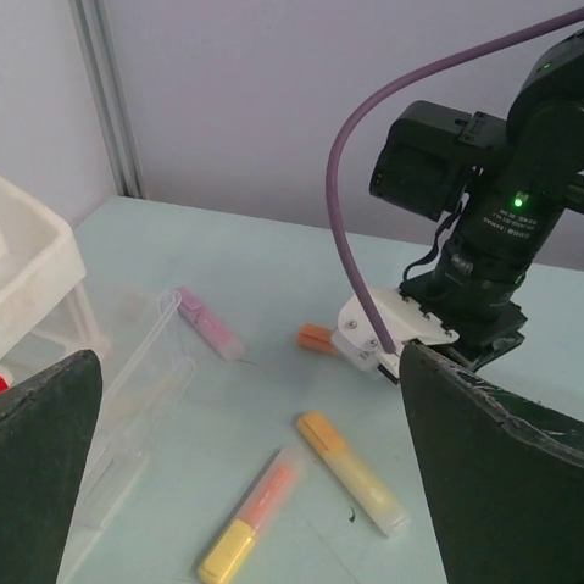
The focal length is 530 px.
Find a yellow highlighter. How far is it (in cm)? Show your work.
Location: (359, 480)
Opposite edges: (305, 414), (398, 527)
Size in pixels = sqrt((398 - 305)^2 + (527 - 414)^2) = 146 px
Actual size: about 11.0 cm
Distance = focal length * actual size / size in pixels = 530 * 11.0 / 146 = 39.9 cm
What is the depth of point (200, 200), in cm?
79.6
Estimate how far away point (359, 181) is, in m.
0.673
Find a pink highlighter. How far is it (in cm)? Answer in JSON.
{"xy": [201, 317], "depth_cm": 54.5}
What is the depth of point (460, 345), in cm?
36.0
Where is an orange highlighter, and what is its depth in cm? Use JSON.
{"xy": [270, 487], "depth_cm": 39.6}
